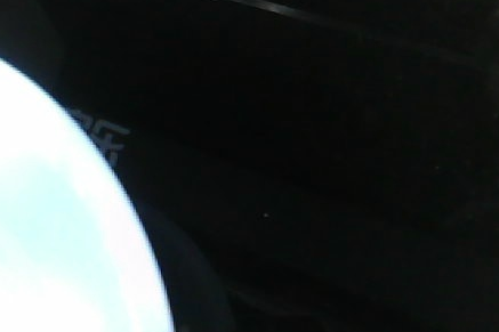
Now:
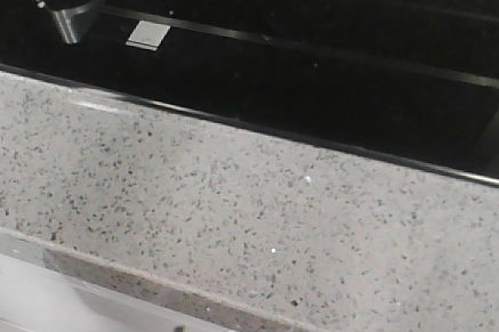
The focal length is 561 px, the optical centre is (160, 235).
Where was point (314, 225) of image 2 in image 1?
out of view
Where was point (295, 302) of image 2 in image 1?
out of view
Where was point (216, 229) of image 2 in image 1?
out of view
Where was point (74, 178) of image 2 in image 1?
out of view
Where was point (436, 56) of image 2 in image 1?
out of view
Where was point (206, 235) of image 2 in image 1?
out of view
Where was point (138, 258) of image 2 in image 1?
out of view
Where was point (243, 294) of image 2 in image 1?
out of view
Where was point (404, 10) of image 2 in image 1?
out of view
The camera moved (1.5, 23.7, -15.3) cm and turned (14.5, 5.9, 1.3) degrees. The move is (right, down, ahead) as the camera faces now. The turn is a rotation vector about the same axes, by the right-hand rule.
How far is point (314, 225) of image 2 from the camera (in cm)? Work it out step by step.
In image 1: out of view, so can't triangulate
Depth ≈ 24.7 cm
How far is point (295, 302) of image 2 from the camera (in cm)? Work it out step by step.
In image 1: out of view, so can't triangulate
Depth ≈ 23.4 cm
